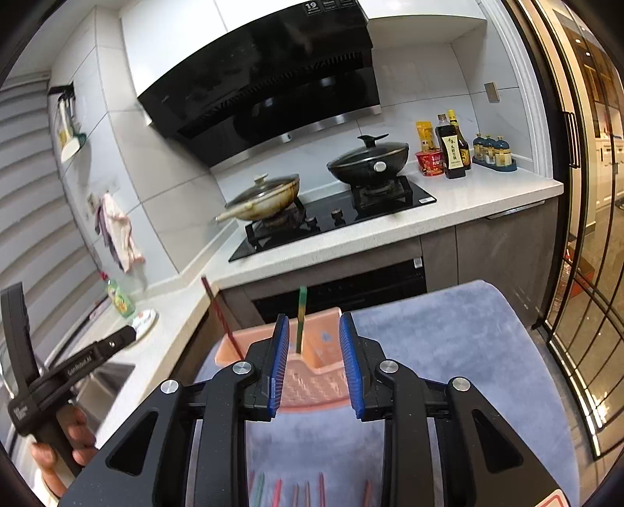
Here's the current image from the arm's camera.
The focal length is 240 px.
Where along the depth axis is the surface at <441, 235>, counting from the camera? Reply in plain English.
That's 64.3 cm.

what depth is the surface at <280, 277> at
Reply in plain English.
The depth is 75.5 cm.

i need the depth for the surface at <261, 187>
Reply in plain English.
The surface at <261, 187> sits about 85.2 cm away.

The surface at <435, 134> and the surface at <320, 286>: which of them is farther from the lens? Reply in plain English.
That would be the surface at <435, 134>.

